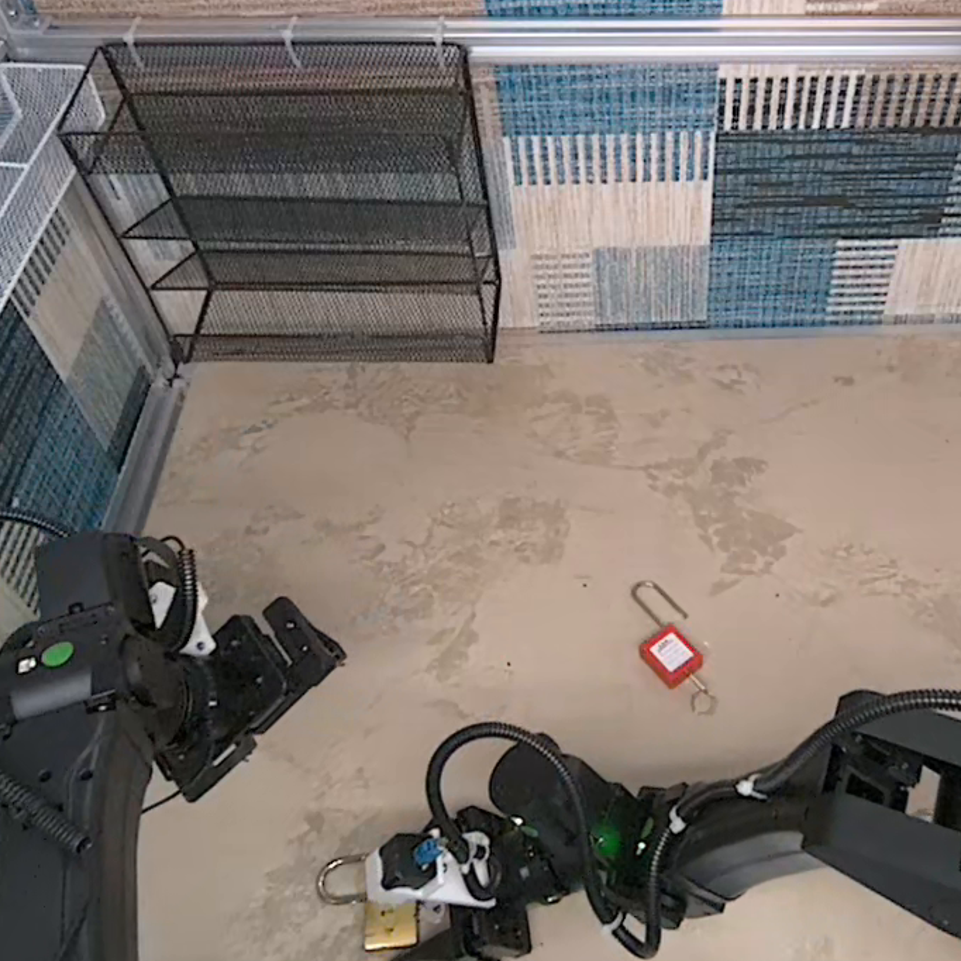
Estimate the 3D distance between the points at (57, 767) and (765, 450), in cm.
78.2
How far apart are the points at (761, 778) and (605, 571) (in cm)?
41.9
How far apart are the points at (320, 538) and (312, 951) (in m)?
0.39
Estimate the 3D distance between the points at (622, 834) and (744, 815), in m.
0.15
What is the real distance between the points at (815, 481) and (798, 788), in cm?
55.3
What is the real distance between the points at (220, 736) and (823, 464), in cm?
65.8
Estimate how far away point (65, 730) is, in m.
0.51
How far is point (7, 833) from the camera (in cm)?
47.0
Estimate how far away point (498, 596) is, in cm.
102.0
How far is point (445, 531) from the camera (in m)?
1.06
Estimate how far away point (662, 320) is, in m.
1.27
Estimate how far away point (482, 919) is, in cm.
75.4
